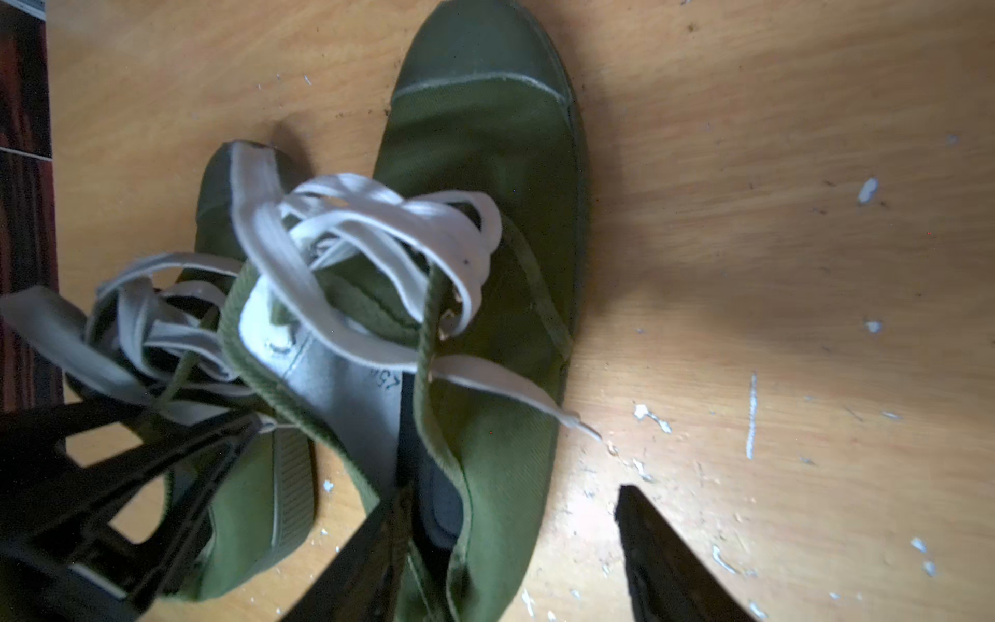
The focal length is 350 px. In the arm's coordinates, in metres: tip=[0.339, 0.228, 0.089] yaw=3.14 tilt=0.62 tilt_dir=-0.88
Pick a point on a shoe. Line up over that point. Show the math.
Shoe: pixel (399, 316)
Going straight down, the gripper lands at: (569, 423)
Offset right in the picture ~ -0.033 m
Offset up in the picture ~ 0.048 m
Picture right, in the arm's axes = (cos(yaw), sin(yaw)) = (cos(3.14), sin(3.14)) = (-1.000, 0.002)
Picture up, in the arm's axes = (-sin(yaw), cos(yaw)) = (-0.002, -1.000)
Move = offset right * picture right + offset up * picture up = -0.033 * (-1.000, 0.002) + 0.048 * (-0.002, -1.000) = (0.033, -0.048) m
Goal = tip + move = (0.339, 0.228) + (0.033, -0.048) = (0.372, 0.180) m
Length of the move = sqrt(0.033**2 + (-0.048)**2) = 0.058 m
Lined up before the move (within 0.02 m)? 0.058 >= 0.02, so no
